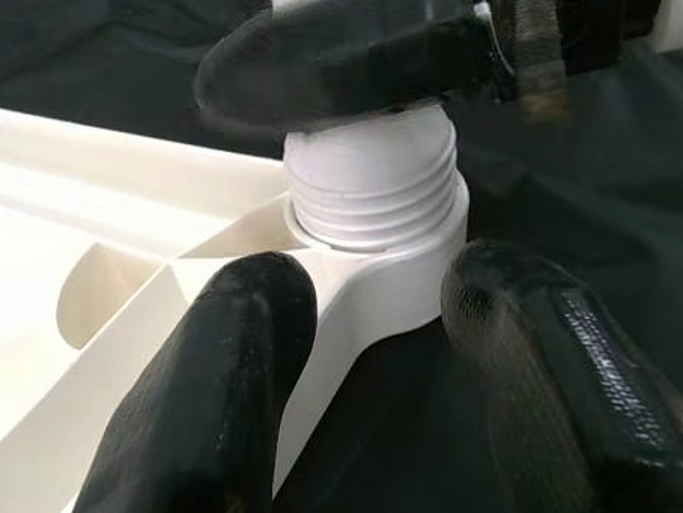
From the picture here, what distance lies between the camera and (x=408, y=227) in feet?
0.572

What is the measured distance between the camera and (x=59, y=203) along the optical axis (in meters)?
0.256

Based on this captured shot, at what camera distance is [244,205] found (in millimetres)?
221

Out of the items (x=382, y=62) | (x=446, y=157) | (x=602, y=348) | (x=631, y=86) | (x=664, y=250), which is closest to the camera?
(x=602, y=348)

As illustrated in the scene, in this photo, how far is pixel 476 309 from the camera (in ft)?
0.273

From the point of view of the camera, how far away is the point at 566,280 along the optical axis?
7.7 centimetres

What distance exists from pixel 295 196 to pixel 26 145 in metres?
0.155

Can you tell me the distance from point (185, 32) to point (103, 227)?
0.228m

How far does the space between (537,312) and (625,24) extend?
8.5 centimetres

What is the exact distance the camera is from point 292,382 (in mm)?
87

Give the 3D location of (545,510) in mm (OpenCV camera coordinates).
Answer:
(21, 26, 66)

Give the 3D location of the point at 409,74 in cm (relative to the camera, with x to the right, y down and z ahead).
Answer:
(1.4, -3.7, 12.6)

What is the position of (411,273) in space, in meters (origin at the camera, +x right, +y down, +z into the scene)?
(0.020, 0.005, 0.182)

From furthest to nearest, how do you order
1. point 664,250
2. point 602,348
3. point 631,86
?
point 631,86
point 664,250
point 602,348

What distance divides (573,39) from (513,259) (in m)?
0.068

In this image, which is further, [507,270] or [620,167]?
[620,167]

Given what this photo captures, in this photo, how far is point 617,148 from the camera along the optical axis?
272 mm

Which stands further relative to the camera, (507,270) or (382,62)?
(382,62)

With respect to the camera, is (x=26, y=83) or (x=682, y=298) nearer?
(x=682, y=298)

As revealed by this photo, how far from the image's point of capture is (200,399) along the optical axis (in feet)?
0.202

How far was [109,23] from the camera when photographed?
44.5 cm

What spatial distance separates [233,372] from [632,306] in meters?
0.181

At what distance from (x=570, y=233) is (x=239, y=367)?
19.9cm
